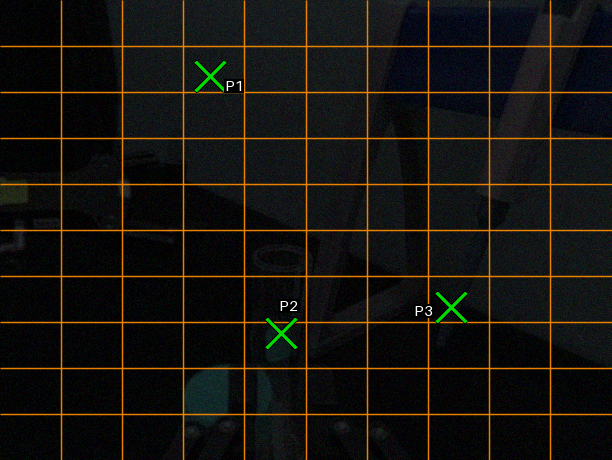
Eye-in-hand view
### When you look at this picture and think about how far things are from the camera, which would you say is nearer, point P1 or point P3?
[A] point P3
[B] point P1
A

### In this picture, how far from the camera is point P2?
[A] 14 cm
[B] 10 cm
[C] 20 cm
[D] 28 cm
A

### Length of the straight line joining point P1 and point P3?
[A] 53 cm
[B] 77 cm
A

